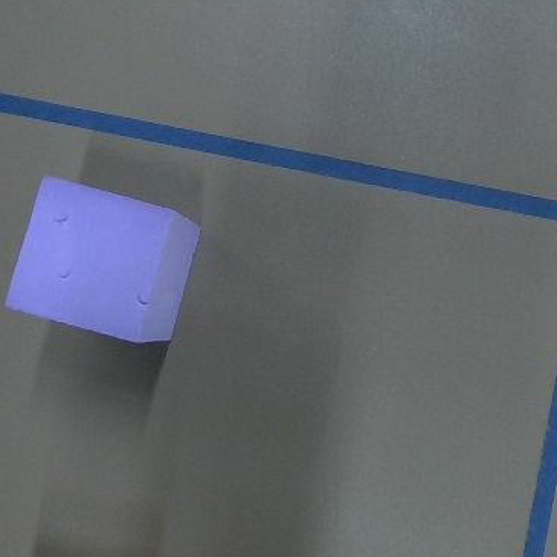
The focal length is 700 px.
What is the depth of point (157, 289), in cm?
31.5
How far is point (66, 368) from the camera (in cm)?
36.6
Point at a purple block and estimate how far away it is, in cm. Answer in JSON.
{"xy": [99, 258], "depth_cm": 30.8}
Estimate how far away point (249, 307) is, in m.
0.36
